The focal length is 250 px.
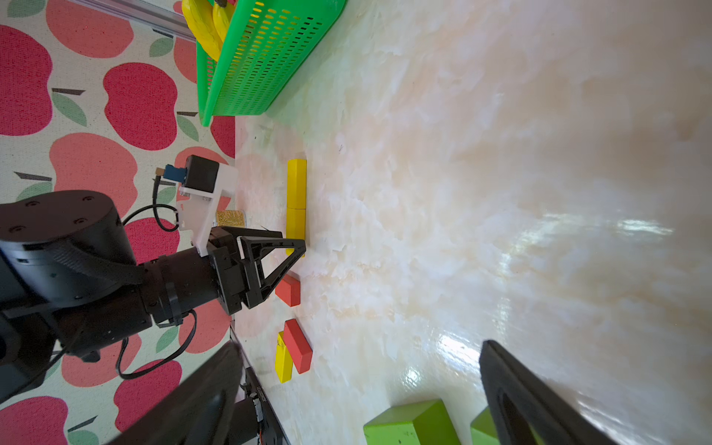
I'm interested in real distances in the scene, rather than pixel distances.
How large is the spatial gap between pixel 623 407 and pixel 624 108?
11.3 centimetres

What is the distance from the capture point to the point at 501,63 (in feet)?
0.446

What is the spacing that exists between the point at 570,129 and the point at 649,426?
0.377 feet

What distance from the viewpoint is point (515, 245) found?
0.132 meters

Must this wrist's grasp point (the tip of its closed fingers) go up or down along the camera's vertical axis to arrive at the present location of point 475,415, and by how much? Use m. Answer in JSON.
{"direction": "down", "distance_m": 0.060}

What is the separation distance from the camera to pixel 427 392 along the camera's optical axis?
177 mm

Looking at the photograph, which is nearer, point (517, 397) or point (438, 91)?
point (517, 397)

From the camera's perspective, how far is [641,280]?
97 mm

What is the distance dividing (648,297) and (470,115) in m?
0.111

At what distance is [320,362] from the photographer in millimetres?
301

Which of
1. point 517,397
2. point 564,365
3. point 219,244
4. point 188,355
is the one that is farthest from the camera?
point 188,355

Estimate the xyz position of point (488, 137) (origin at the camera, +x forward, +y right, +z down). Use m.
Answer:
(0.142, 0.076, -0.042)

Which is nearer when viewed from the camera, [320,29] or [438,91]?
[438,91]

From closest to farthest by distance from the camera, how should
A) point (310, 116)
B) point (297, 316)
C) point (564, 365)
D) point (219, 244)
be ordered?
point (564, 365), point (219, 244), point (310, 116), point (297, 316)

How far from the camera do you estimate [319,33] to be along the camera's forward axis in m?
0.275

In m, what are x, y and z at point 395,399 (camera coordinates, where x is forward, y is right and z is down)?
(0.201, 0.033, 0.137)

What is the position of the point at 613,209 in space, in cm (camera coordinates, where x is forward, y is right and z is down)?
(10.3, 10.7, -0.3)

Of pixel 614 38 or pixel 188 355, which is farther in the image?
pixel 188 355

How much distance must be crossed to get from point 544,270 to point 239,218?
58.1cm

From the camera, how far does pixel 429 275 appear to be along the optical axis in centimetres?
17.5

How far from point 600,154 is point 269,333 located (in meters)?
0.497

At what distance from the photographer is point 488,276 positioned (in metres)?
0.142

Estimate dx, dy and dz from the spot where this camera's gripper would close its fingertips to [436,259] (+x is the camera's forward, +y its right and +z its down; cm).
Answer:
(7.4, 5.4, -2.4)

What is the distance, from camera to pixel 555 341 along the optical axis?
11.8 cm

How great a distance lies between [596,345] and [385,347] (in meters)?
0.140

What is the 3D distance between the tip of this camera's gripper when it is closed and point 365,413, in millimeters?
186

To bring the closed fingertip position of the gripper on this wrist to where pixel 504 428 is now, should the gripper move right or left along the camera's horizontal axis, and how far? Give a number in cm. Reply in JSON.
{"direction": "right", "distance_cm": 4.8}
